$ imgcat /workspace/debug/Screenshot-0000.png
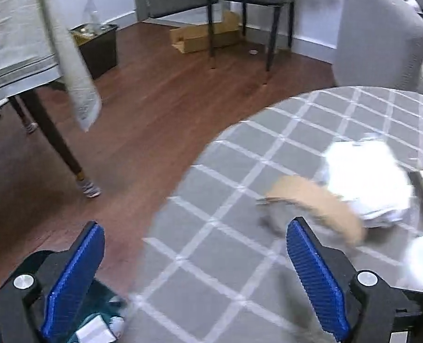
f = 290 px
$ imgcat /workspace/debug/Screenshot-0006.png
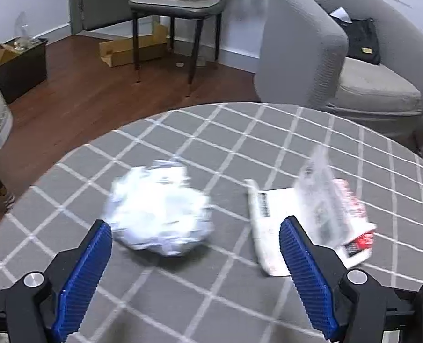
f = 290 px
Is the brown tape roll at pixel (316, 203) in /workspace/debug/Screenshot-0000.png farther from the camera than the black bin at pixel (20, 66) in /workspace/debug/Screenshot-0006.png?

No

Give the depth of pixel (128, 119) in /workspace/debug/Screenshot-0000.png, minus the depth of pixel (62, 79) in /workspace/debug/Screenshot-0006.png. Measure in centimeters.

-25.7 centimetres

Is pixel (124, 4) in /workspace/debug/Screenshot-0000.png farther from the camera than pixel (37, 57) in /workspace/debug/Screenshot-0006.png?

Yes

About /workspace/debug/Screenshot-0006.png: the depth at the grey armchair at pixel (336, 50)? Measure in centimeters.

67.9 centimetres

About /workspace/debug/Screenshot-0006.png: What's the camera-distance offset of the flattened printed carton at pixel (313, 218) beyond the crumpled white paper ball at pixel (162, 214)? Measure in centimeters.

2.5 centimetres

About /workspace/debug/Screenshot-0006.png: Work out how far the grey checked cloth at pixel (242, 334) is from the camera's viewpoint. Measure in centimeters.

14.5 centimetres

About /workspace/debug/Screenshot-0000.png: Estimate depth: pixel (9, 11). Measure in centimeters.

35.3 centimetres

